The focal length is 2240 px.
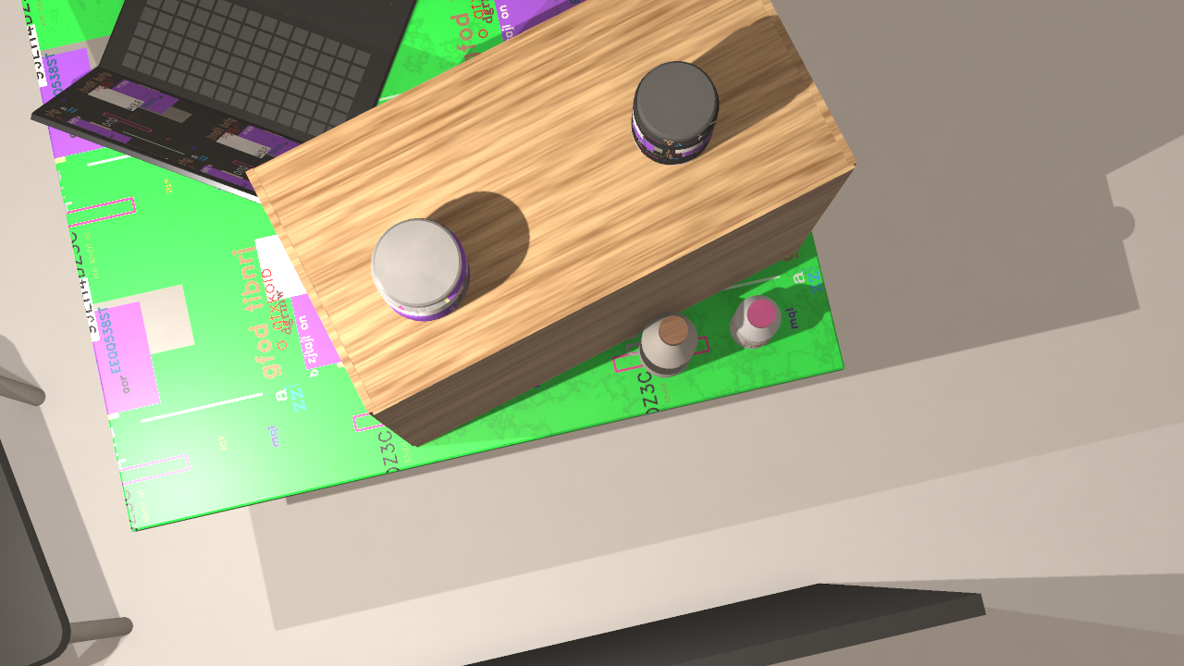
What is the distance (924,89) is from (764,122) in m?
1.561

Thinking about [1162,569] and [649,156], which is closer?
[649,156]

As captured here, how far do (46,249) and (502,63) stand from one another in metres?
1.659

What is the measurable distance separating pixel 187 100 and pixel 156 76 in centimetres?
4.6

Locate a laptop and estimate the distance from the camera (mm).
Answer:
[230, 80], 2560 mm

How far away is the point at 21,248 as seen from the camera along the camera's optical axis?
349.0 cm

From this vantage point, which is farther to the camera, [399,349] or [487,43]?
[487,43]

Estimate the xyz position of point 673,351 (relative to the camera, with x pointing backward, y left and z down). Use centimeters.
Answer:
(-236.8, -8.7, 1.9)

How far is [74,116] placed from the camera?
241.3 centimetres

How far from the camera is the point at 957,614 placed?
2.057 meters

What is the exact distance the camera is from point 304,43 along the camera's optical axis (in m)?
2.566

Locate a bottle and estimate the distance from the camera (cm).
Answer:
(667,344), 232.7 cm

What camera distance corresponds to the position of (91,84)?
250.6 cm

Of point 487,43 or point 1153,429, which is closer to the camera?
point 487,43

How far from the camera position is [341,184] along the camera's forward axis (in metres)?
2.012

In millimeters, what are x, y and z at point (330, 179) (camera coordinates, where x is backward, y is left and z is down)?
(-2012, 235, -138)

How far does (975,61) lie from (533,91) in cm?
165.9

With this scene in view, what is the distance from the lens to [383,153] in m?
2.015

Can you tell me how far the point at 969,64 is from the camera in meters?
3.530
